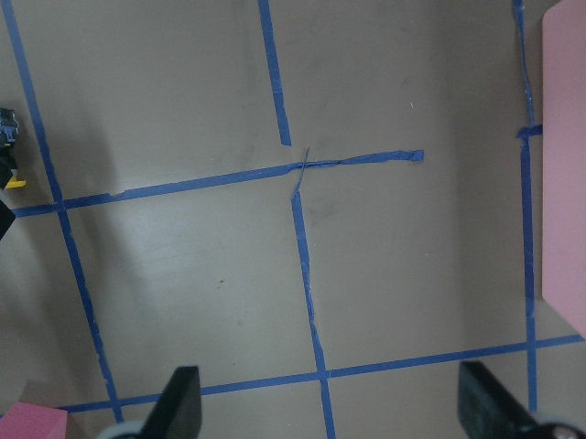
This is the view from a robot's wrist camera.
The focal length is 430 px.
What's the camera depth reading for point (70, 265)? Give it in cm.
45.6 cm

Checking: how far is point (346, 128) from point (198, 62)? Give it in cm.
15.7 cm

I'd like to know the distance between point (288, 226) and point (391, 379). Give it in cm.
21.4 cm

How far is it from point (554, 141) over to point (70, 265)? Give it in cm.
50.7 cm

